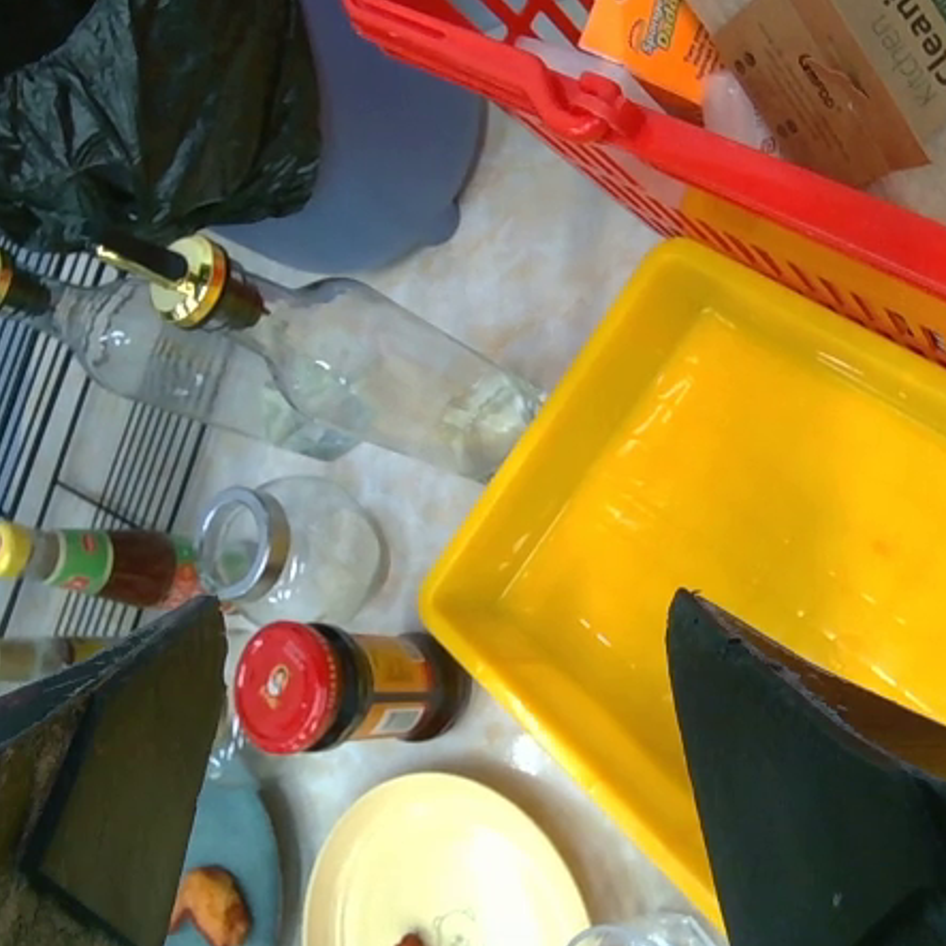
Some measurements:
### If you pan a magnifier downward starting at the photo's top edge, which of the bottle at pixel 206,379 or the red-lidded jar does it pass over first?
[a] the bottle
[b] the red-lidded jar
[a] the bottle

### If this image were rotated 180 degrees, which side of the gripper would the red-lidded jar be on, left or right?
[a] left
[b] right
[b] right

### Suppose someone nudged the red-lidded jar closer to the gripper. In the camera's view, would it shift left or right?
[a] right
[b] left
[a] right

